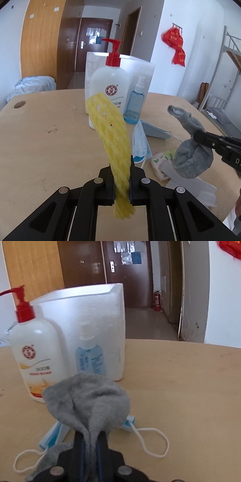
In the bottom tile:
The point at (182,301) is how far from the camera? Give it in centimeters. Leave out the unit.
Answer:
214
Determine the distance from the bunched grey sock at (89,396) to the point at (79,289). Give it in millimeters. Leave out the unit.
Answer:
342
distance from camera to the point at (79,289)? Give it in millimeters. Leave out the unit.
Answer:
397
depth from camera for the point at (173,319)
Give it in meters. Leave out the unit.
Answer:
2.94
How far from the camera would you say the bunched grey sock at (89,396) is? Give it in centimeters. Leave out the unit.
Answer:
13
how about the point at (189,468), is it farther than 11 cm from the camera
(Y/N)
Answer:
Y
